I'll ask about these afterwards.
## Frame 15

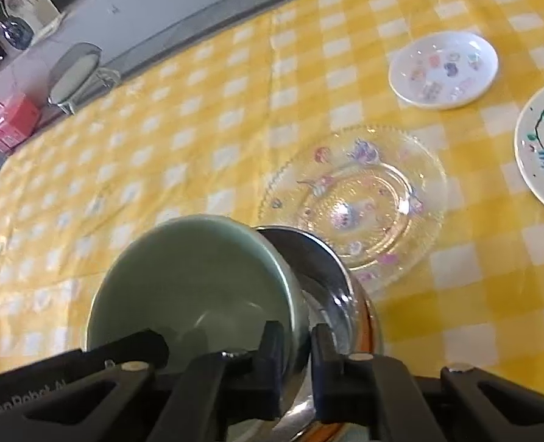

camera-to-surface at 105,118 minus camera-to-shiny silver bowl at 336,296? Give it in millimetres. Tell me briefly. It's 455 mm deeper.
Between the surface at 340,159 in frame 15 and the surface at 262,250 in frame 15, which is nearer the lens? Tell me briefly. The surface at 262,250 in frame 15 sits closer.
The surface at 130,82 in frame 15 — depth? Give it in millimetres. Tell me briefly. About 663 mm from the camera.
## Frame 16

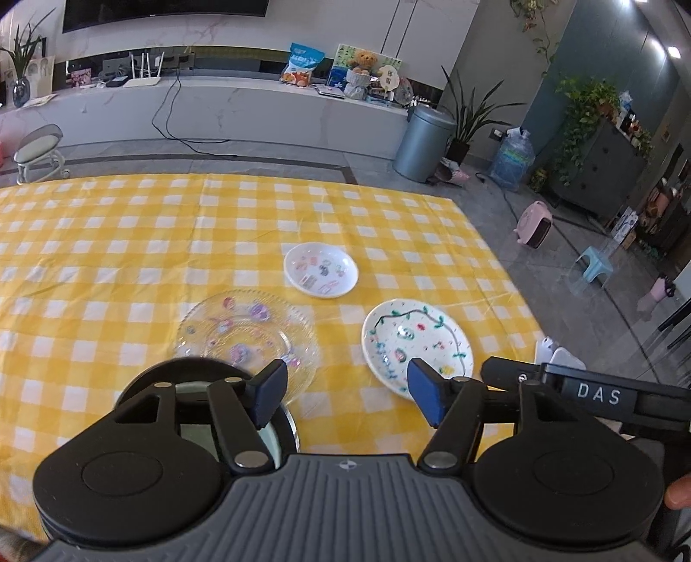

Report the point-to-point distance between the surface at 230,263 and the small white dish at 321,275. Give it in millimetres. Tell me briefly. approx 118 mm
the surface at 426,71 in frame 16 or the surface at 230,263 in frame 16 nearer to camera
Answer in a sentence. It looks like the surface at 230,263 in frame 16 is nearer.
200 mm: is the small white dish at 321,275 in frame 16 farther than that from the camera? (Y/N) Y
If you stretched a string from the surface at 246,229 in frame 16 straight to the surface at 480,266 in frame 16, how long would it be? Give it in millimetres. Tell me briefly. That's roughly 399 mm.
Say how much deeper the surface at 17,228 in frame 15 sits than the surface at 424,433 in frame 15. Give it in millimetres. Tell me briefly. I'd say 544 mm.
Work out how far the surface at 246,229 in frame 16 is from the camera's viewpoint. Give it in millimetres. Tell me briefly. The depth is 441 mm.
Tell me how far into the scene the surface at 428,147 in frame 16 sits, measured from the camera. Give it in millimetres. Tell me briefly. Around 1534 mm.
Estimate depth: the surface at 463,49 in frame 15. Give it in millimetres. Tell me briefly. About 361 mm.
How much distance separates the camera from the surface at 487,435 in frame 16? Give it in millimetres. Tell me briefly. The depth is 311 mm.
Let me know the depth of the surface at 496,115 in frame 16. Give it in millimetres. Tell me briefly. Roughly 1855 mm.
